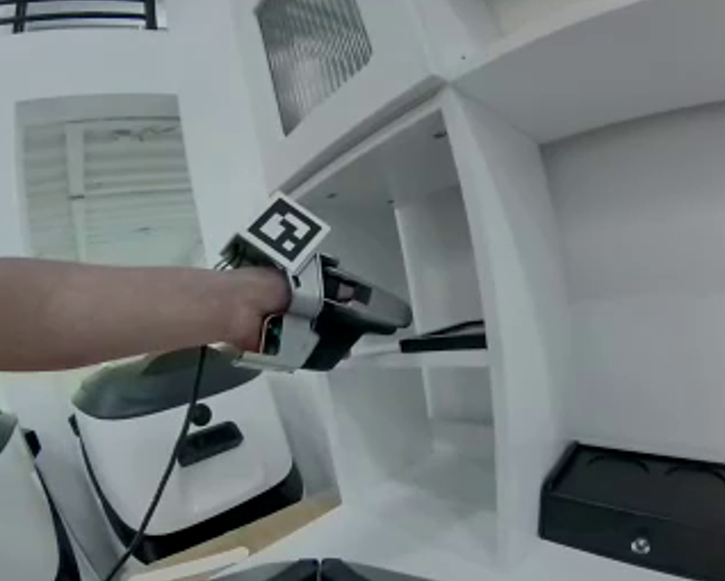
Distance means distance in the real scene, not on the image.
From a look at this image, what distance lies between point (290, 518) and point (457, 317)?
0.490 m

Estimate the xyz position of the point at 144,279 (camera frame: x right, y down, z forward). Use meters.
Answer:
(-0.179, -0.018, 0.263)

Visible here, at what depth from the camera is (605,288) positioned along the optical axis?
40.6 centimetres

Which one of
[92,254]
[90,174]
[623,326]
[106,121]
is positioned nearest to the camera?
[623,326]

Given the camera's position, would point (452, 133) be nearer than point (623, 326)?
Yes

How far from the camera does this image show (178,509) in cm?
57.3

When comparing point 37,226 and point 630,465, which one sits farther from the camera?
point 37,226

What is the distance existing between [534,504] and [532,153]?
0.416 m

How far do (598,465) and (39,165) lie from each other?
2772 millimetres

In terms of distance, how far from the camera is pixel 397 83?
0.320 metres

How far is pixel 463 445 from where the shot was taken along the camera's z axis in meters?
0.559

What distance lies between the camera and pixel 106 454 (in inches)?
21.66

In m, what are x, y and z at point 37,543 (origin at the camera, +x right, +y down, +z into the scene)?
(-0.636, 0.438, 0.371)

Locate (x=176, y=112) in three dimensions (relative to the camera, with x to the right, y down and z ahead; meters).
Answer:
(-0.843, -0.900, 1.537)

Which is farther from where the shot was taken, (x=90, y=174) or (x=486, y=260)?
(x=90, y=174)

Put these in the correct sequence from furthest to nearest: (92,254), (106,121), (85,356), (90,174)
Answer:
(92,254), (90,174), (106,121), (85,356)

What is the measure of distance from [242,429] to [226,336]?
537mm

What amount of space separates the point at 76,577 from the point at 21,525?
176 mm

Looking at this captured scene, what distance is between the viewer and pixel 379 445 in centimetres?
51.5

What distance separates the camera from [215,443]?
669 millimetres

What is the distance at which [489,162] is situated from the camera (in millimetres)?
325

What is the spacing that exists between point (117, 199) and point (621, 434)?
2996mm

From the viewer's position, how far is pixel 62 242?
2287 mm
